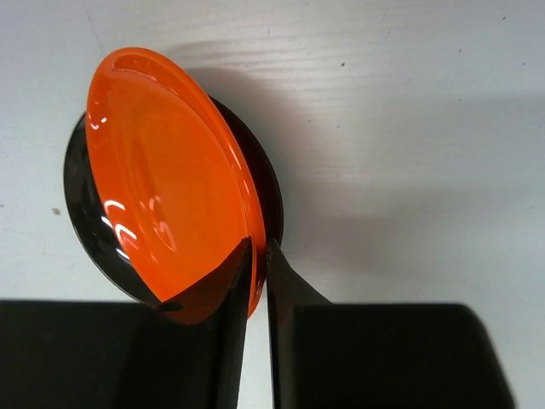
In the photo, is the black plate located at (86, 221) right or left of the orange plate located at (171, 179)? Return JSON.
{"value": "left"}
Does 4 inches of forward motion overshoot the orange plate located at (171, 179), in terms of where the gripper's fingertips end up? Return JSON.
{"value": true}
